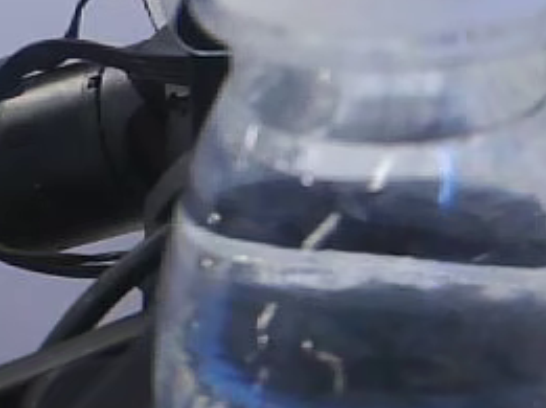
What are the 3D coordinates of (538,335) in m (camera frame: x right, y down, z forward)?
(0.023, 0.011, 0.088)

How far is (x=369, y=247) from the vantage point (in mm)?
88

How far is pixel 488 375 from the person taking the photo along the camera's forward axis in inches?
3.46

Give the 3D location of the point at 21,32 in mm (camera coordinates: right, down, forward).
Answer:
(-245, -170, 1042)

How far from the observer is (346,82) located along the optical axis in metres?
0.087

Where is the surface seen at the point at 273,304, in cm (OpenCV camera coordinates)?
(0.0, 0.8, 8.9)

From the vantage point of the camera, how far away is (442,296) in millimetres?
88

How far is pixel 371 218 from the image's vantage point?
0.088 meters

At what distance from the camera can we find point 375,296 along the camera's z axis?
3.46 inches

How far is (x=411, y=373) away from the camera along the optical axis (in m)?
0.088

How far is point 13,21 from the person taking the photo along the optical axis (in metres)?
1.036

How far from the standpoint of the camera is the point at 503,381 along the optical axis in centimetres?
8.8
